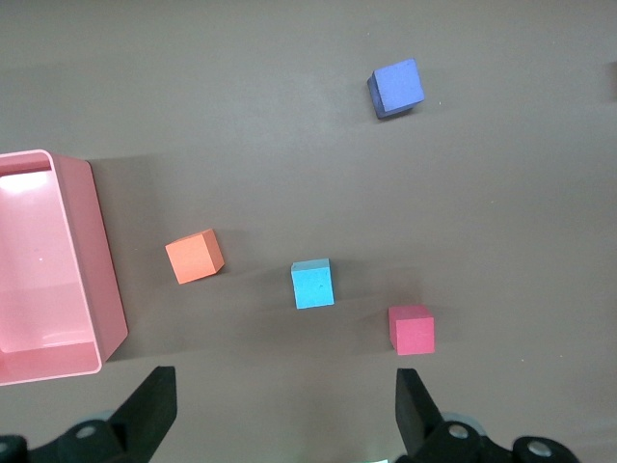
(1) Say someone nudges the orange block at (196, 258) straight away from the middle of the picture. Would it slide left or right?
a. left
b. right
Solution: a.
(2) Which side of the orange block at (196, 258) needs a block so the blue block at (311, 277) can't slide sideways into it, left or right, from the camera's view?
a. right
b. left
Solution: a.
